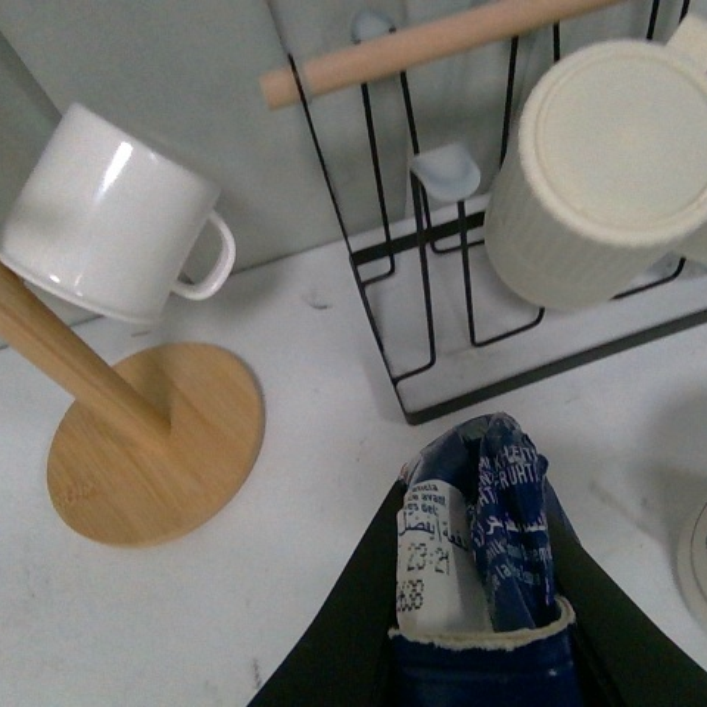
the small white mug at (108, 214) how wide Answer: Somewhere near 9.0 centimeters.
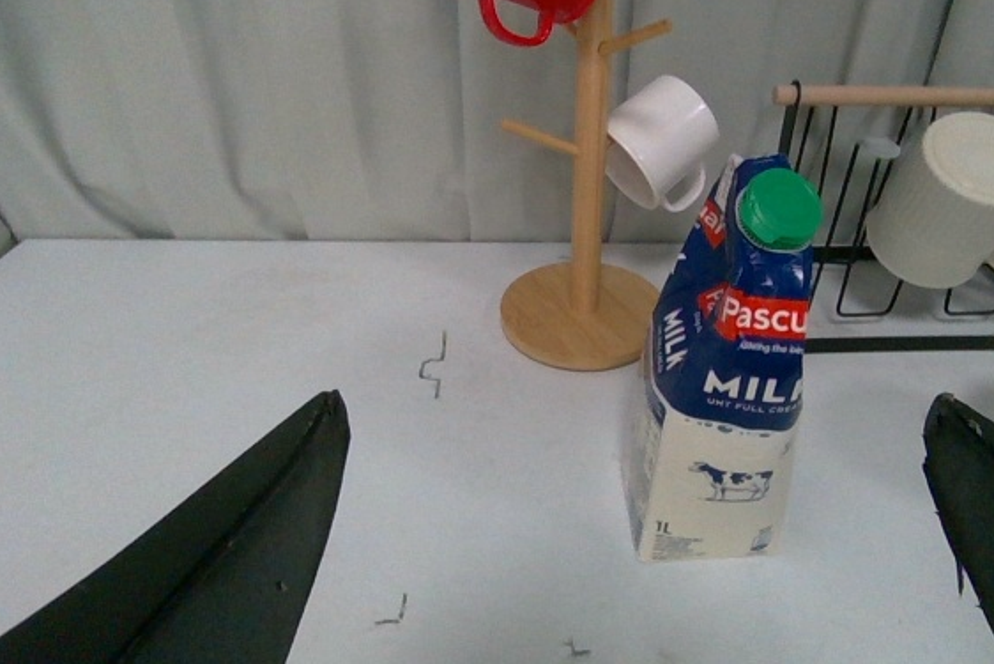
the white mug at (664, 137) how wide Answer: Somewhere near 7.0 centimeters.
